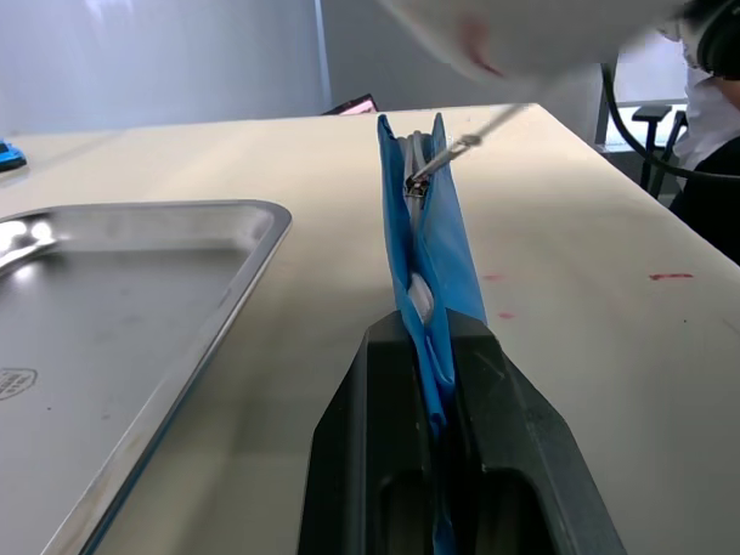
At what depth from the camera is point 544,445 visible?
61mm

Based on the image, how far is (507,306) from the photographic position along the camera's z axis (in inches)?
8.78

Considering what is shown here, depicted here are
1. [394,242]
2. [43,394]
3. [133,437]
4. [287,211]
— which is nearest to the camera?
[394,242]

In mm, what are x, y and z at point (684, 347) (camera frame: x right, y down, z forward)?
(124, 28, 186)

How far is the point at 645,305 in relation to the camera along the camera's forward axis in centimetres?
21.5

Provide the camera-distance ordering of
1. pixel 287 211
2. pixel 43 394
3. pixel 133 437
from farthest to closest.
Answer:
pixel 287 211 → pixel 43 394 → pixel 133 437

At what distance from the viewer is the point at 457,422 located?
0.064 m

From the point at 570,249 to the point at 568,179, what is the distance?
0.126 metres

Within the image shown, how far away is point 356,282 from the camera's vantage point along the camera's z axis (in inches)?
9.98

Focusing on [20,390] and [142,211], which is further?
[142,211]

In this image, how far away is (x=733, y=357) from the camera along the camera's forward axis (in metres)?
0.178

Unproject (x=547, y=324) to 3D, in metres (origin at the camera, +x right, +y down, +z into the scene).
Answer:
(0.078, 0.021, 0.209)

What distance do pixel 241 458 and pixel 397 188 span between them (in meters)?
0.105

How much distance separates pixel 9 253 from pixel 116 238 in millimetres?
74

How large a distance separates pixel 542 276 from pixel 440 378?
0.638ft

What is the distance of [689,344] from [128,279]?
0.960 ft

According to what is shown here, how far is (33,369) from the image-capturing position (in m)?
0.217

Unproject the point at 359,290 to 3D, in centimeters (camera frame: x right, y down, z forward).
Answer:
(-0.6, 0.7, 24.6)

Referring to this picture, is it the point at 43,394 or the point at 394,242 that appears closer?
the point at 394,242

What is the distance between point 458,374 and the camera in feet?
0.222

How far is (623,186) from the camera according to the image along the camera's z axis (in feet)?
1.138

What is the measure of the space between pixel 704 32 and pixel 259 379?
0.293 meters

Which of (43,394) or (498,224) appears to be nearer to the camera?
(43,394)
